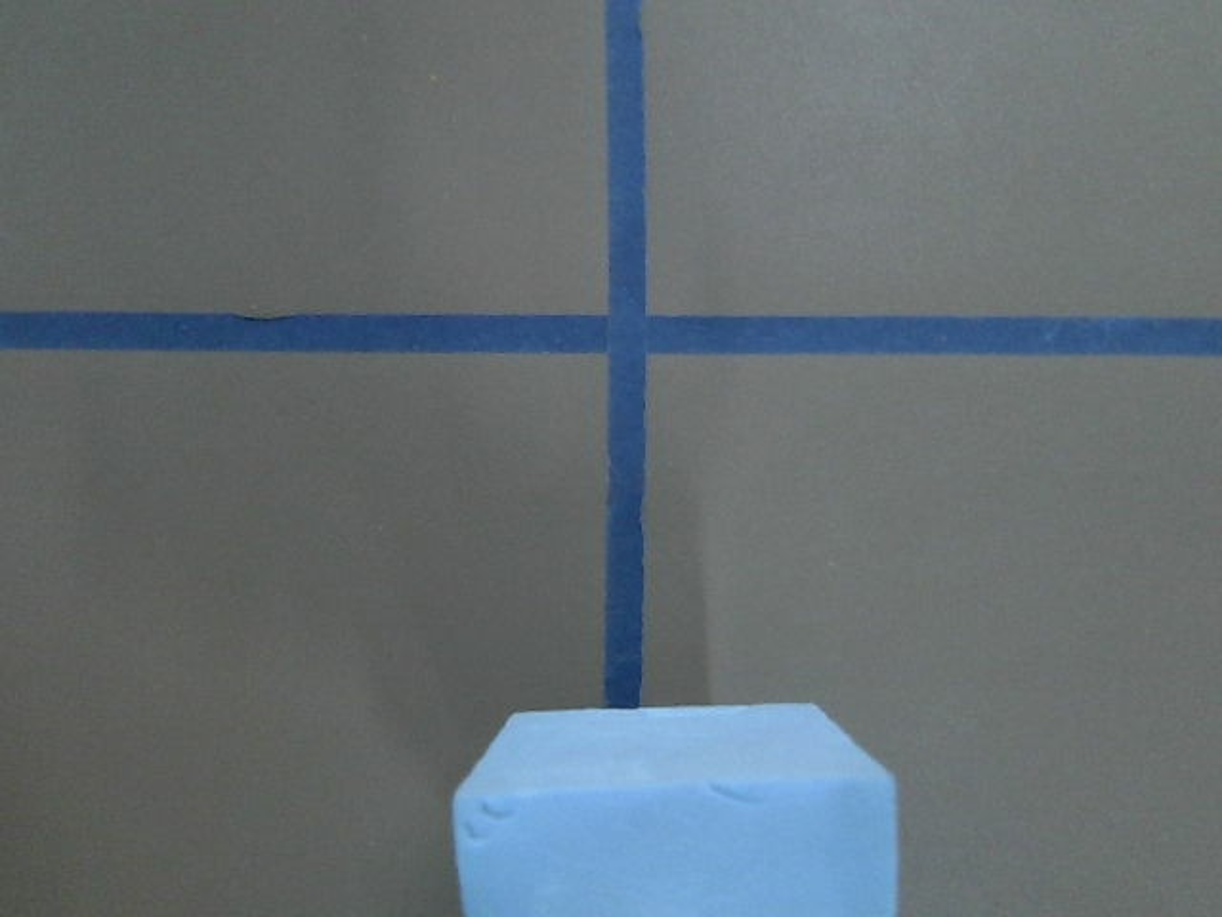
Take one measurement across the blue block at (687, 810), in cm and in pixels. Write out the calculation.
Real size ≈ 6.6 cm
Opposite edges: (455, 810), (894, 810)
Size in the image = 894 - 455 = 439 px
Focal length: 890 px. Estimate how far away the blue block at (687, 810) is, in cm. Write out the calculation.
Distance from the camera = focal length · real size / size in the image = 890 · 6.6 / 439 = 13.4 cm
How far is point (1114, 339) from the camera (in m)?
0.229
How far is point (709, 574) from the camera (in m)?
0.228
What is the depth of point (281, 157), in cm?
23.3
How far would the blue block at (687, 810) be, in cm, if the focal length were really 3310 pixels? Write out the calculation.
Distance from the camera = focal length · real size / size in the image = 3310 · 6.6 / 439 = 49.8 cm
